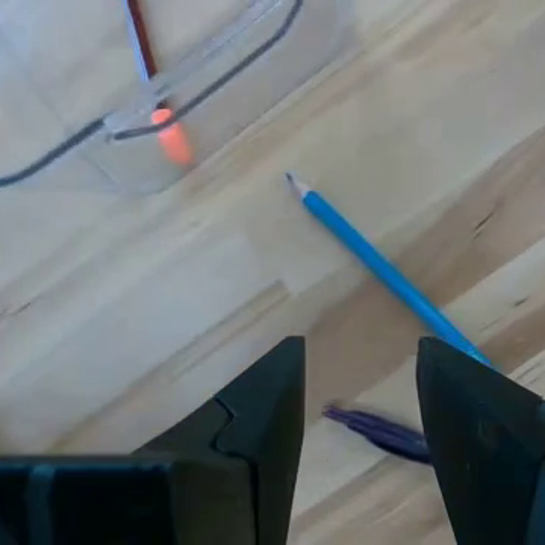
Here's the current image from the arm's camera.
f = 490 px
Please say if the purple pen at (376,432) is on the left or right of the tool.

Right

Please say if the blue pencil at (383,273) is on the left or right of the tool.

Right

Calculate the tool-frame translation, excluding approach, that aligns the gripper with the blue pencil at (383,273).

Right: 1.8 centimetres, then down: 2.3 centimetres

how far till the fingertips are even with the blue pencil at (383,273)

About 12.4 centimetres

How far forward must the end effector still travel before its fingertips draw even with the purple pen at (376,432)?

About 10.3 centimetres

